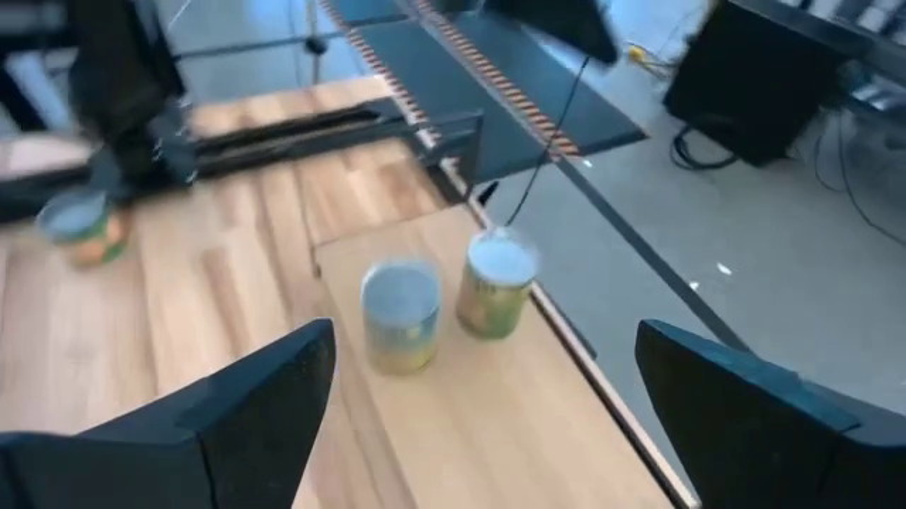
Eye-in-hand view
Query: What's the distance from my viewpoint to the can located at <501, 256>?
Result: 42cm
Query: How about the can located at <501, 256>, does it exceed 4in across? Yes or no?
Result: No
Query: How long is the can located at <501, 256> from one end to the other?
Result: 11cm
